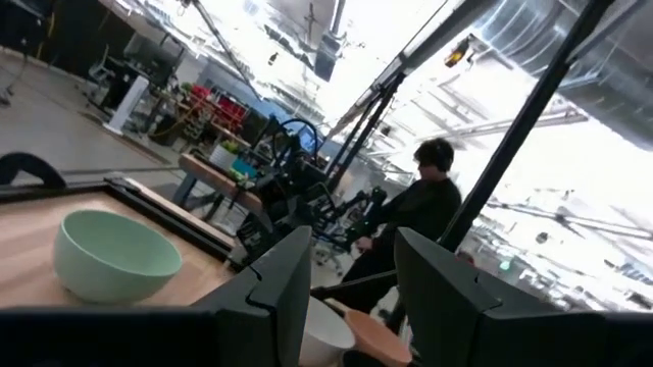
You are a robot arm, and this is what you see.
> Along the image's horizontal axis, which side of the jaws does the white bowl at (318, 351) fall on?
left
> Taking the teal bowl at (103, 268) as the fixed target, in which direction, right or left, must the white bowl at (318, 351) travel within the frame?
left
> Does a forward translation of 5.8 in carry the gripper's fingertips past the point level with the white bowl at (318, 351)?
no
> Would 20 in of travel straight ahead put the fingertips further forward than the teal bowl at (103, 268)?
yes
